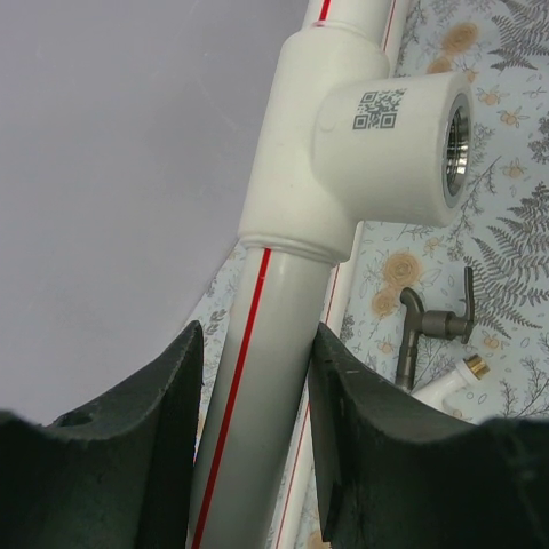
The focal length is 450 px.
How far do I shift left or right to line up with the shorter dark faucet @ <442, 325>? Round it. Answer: About 18 cm right, I think.
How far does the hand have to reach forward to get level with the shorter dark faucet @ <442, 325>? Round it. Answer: 17 cm in the pointing direction.
